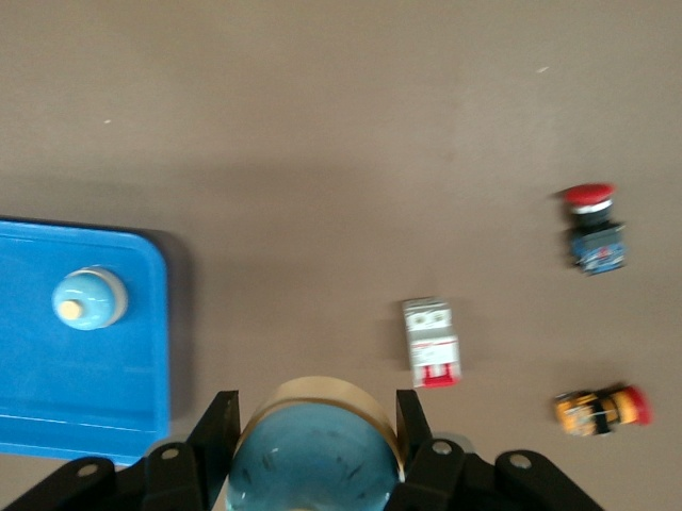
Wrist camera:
the yellow-and-red switch - width - 4.1 centimetres
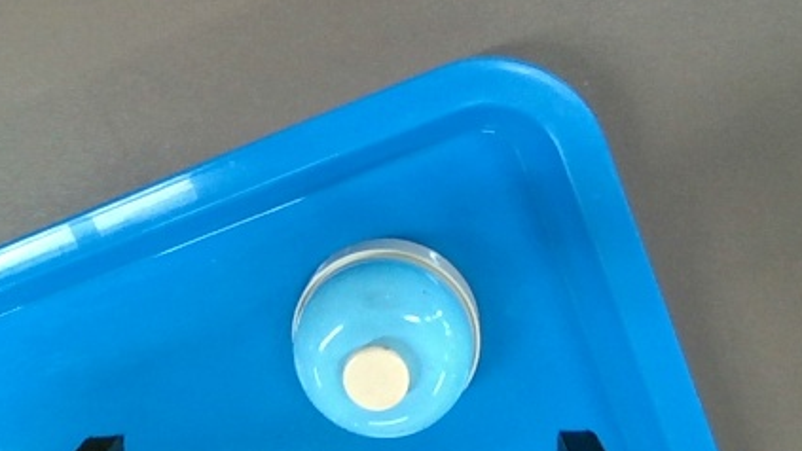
the light blue bell - width - 6.1 centimetres
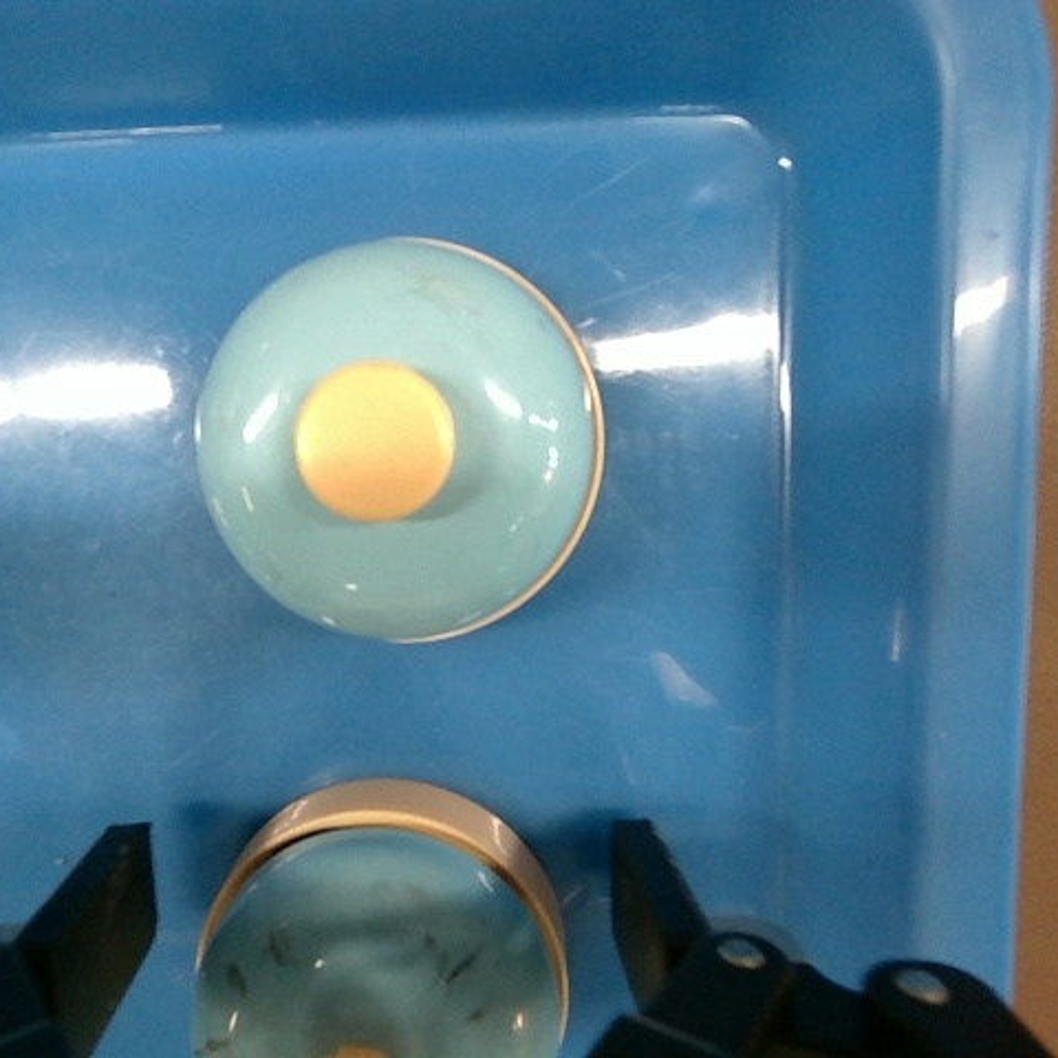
the bell - width - 5.8 centimetres
